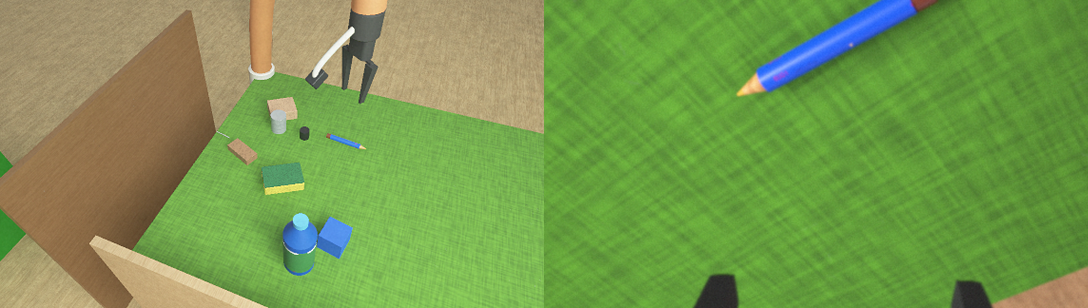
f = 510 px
Checking: how far is the marker located at (x=843, y=37) from my camera right now?
[A] 26.0 cm
[B] 36.4 cm
A
What's the 3D distance the marker located at (x=843, y=37) to the point at (x=922, y=95)?
[A] 3.2 cm
[B] 6.1 cm
B
farther from camera: the point at (x=826, y=1) or the point at (x=1041, y=217)?
[A] the point at (x=1041, y=217)
[B] the point at (x=826, y=1)
A
Where along the depth axis is the point at (x=918, y=124), counting from the camera?
[A] 42.6 cm
[B] 30.1 cm
B
Tell me the distance from the viewpoint to the point at (x=848, y=277).
[A] 18.0 cm
[B] 8.6 cm
[C] 37.8 cm
[D] 79.0 cm
C
From the camera, how far is the point at (x=922, y=95)?
[A] 82.9 cm
[B] 49.0 cm
[C] 140.1 cm
[D] 29.0 cm
D
